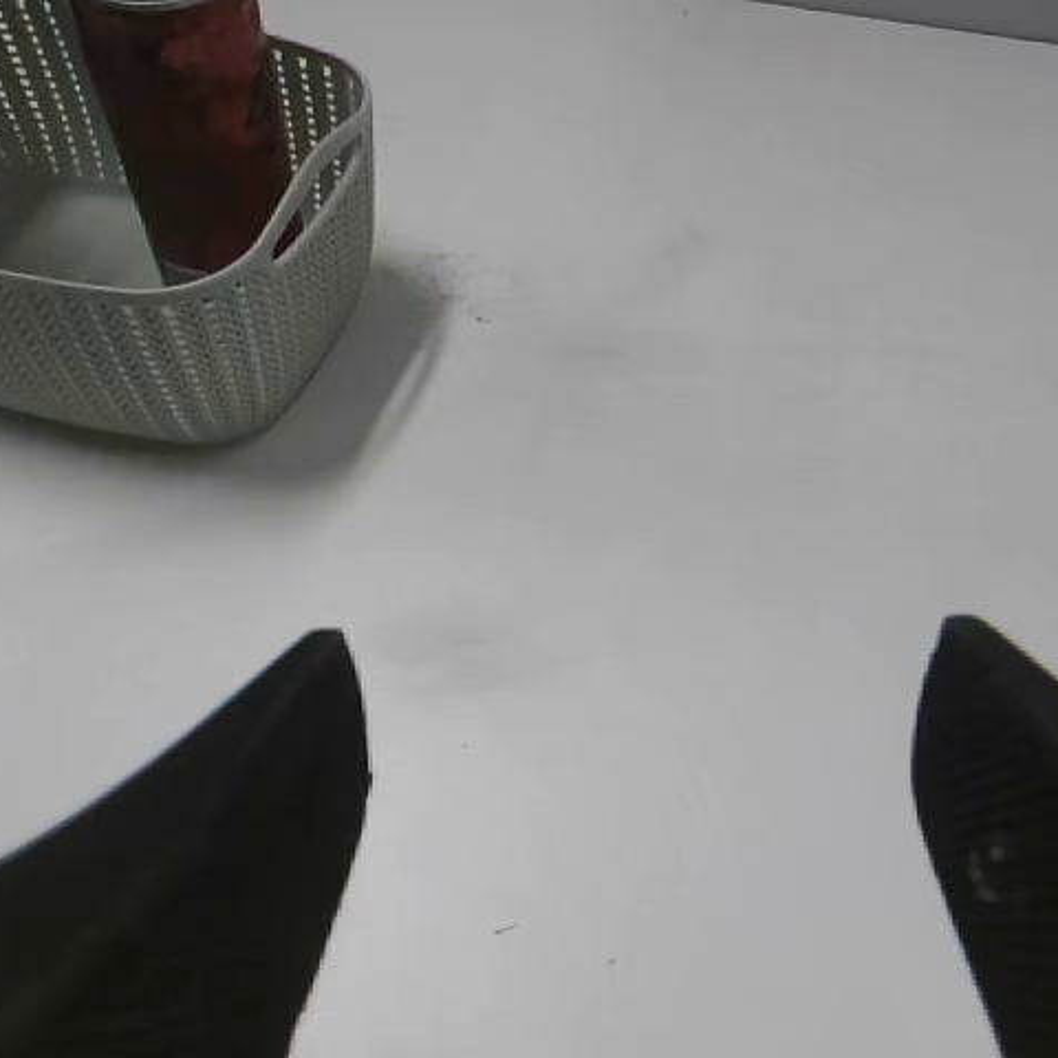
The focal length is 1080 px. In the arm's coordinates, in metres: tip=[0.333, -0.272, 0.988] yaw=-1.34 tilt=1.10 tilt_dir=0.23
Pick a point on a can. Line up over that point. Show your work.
Can: at (181, 71)
Going straight down, the gripper lands: below the picture
Error right in the picture ~ -0.142 m
Error up in the picture ~ 0.266 m
Picture right, in the arm's axes = (cos(yaw), sin(yaw)) = (cos(-1.34), sin(-1.34)) = (0.229, -0.973)
Picture up, in the arm's axes = (-sin(yaw), cos(yaw)) = (0.973, 0.229)
Move = error right * picture right + error up * picture up = -0.142 * (0.229, -0.973) + 0.266 * (0.973, 0.229) = (0.226, 0.199) m
New position = tip + move = (0.333, -0.272) + (0.226, 0.199) = (0.559, -0.073) m
Distance to move = sqrt(0.226**2 + 0.199**2) = 0.301 m
Lined up to begin with (within 0.02 m)? 0.301 >= 0.02, so no
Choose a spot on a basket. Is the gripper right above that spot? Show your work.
Basket: at (201, 362)
Going straight down, the gripper lands: below the picture
Error right in the picture ~ -0.141 m
Error up in the picture ~ 0.201 m
Picture right, in the arm's axes = (cos(yaw), sin(yaw)) = (cos(-1.34), sin(-1.34)) = (0.229, -0.973)
Picture up, in the arm's axes = (-sin(yaw), cos(yaw)) = (0.973, 0.229)
Move = error right * picture right + error up * picture up = -0.141 * (0.229, -0.973) + 0.201 * (0.973, 0.229) = (0.163, 0.183) m
New position = tip + move = (0.333, -0.272) + (0.163, 0.183) = (0.496, -0.089) m
Distance to move = sqrt(0.163**2 + 0.183**2) = 0.245 m
Lined up (within 0.02 m)? 0.245 >= 0.02, so no
